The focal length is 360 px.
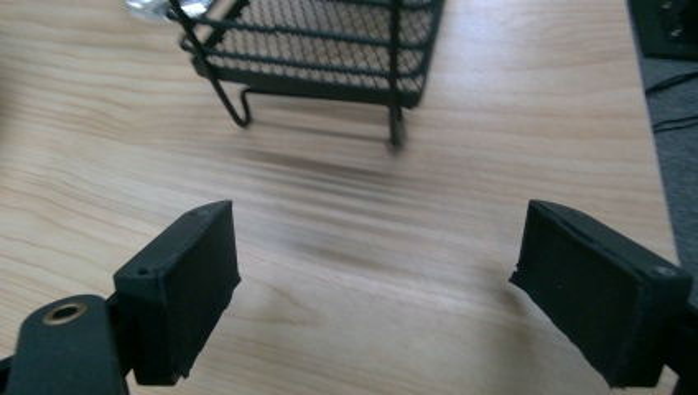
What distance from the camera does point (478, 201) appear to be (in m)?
0.122

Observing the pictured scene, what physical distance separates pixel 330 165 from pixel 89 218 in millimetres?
92

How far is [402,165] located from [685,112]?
1227 millimetres

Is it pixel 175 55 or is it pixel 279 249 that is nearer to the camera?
pixel 279 249

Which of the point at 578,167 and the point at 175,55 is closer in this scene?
the point at 578,167

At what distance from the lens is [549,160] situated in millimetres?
128

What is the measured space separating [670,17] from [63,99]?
5.156ft

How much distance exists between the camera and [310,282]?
11.3cm

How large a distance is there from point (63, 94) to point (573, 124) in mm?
226

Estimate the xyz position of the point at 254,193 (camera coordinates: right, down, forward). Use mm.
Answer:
(-34, -1, 132)

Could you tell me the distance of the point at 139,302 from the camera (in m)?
0.062

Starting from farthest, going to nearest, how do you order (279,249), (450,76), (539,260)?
(450,76) → (279,249) → (539,260)

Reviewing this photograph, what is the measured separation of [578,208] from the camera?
11.8cm

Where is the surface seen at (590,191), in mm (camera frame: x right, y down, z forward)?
(82, -2, 120)

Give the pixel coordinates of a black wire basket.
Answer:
(330,41)

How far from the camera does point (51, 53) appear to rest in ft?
0.616

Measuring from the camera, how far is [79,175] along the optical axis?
0.472 ft

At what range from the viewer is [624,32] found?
0.523 ft
